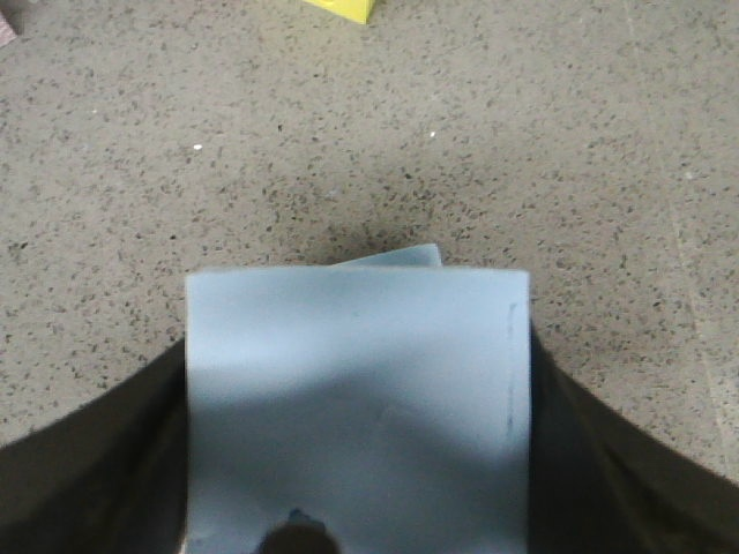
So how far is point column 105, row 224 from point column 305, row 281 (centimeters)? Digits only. 17.5
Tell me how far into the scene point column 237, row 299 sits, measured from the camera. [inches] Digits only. 3.8
